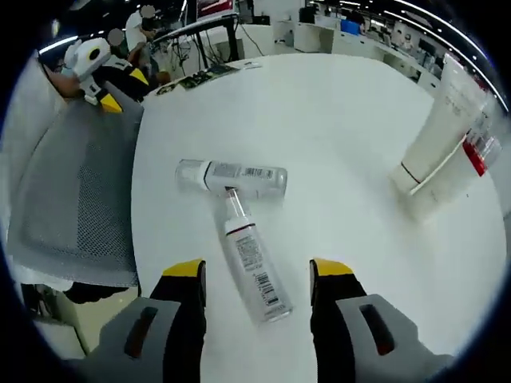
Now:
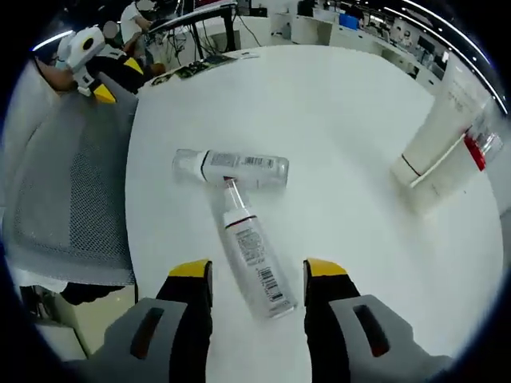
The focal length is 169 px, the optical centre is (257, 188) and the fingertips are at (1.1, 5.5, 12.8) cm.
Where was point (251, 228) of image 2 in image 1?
[251, 236]
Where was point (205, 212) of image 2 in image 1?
[207, 220]
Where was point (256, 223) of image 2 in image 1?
[255, 231]
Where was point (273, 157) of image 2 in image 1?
[272, 168]
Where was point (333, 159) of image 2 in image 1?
[331, 168]
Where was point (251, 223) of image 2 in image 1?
[251, 231]
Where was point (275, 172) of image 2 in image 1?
[274, 182]
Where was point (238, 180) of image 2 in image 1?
[239, 190]
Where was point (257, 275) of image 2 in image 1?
[254, 280]
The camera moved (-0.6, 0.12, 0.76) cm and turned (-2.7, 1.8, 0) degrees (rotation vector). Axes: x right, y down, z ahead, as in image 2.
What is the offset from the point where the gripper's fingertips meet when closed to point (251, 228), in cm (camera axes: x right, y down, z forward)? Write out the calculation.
In image 1: (251, 236)
Lens distortion: small
Without the rotation = (251, 236) rotated by (2.7, -1.8, 0) degrees = (246, 228)
Parallax in x = 246 - 251 = -5 px, too small to triangulate
Estimated depth ≈ 13.3 cm
Right of the camera = (x - centre x) · depth / focal length = (251 - 257) · 13.3 / 169 = -0.5 cm
Down from the camera = (y - centre y) · depth / focal length = (228 - 188) · 13.3 / 169 = 3.1 cm
From the fingertips = (right, down, depth) - fingertips = (-0.5, 3.1, 13.3) - (1.1, 5.5, 12.8) = (-1.6, -2.4, 0.5) cm
Between the fingers? no
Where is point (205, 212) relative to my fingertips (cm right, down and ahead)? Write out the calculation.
In image 1: (207, 220)
Lens distortion: small
Without the rotation = (207, 220) rotated by (2.7, -1.8, 0) degrees = (202, 212)
Parallax in x = 202 - 205 = -3 px, too small to triangulate
Estimated depth ≈ 17.1 cm
Right of the camera ≈ -5.4 cm
Down from the camera ≈ 2.6 cm
From the fingertips = (right, down, depth) - fingertips = (-5.4, 2.6, 17.1) - (1.1, 5.5, 12.8) = (-6.5, -2.9, 4.3) cm
Between the fingers? no
